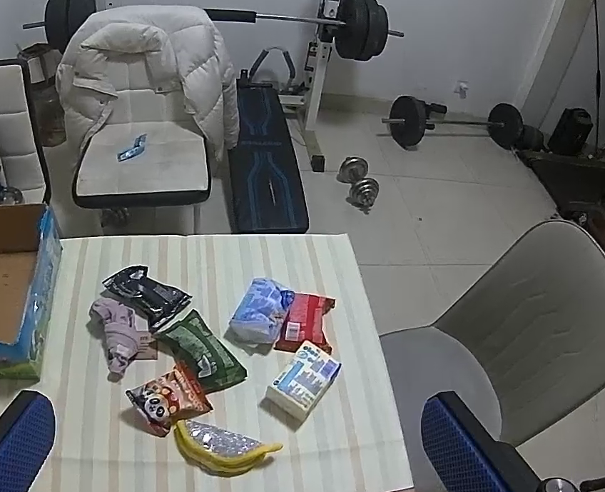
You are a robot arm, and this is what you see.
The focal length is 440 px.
1. I want to know how far the surface at (489, 175) is from the panda snack bag located at (170, 398). Answer in a sentence.
Going straight from the surface at (489, 175) to the panda snack bag located at (170, 398) covers 96 inches.
2. what is distance of the surface at (516, 236) to the camera
Answer in a sentence.
The estimated depth of the surface at (516, 236) from the camera is 85 inches.
3. Quick one: depth of the grey chair located at (527, 326)? Answer in a sentence.
The grey chair located at (527, 326) appears at a camera distance of 36 inches.
4. What's the range from the camera to the crumpled mauve cloth? Answer in a sentence.
From the lens, the crumpled mauve cloth is about 23 inches away.
